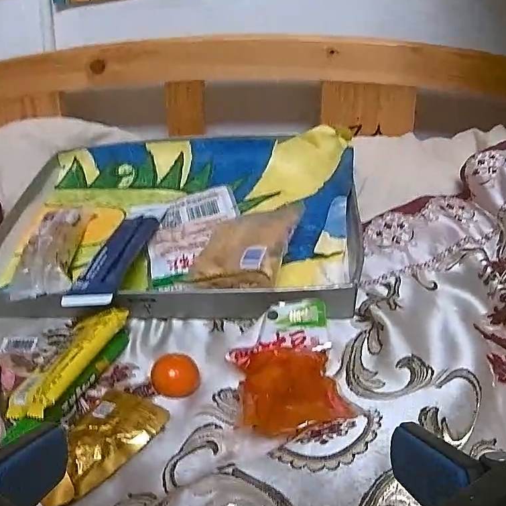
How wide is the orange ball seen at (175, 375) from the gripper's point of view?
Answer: 36 mm
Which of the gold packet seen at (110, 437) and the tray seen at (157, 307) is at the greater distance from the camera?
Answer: The tray
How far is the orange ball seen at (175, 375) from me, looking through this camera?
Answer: 345 mm
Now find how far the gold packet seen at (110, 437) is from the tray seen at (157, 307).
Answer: 126 mm
